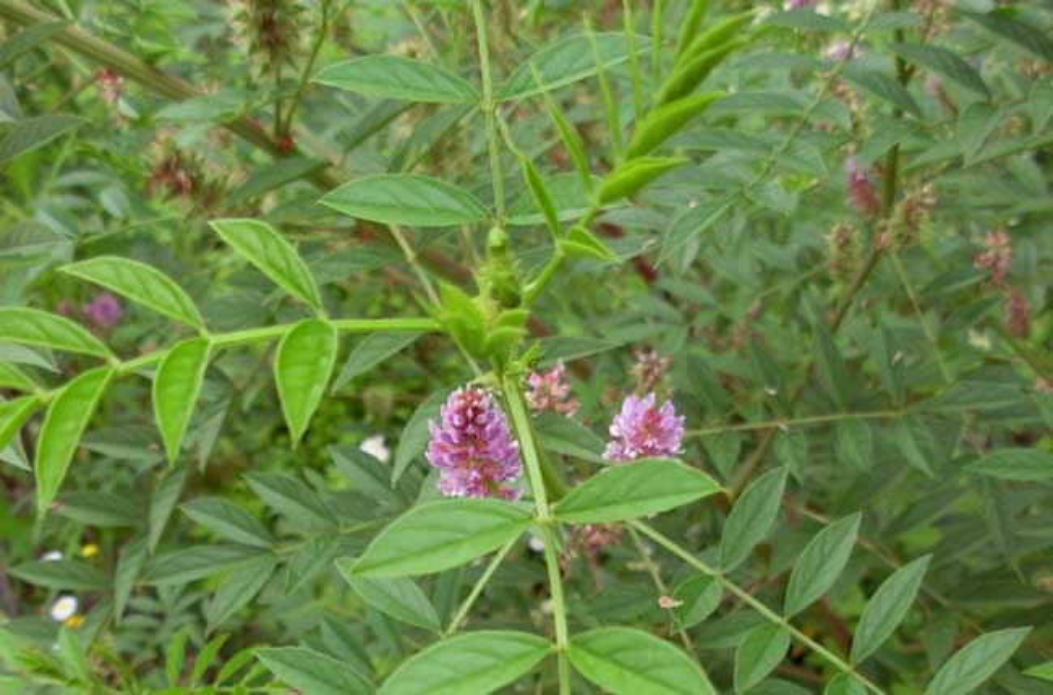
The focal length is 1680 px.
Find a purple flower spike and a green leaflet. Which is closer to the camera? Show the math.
Purple flower spike: pixel (473, 447), depth ≈ 43.0 cm
Green leaflet: pixel (441, 537), depth ≈ 35.3 cm
Depths: 35.3 < 43.0
Closer: green leaflet
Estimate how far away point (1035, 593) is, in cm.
55.0
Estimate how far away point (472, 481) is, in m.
0.432
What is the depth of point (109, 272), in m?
0.366
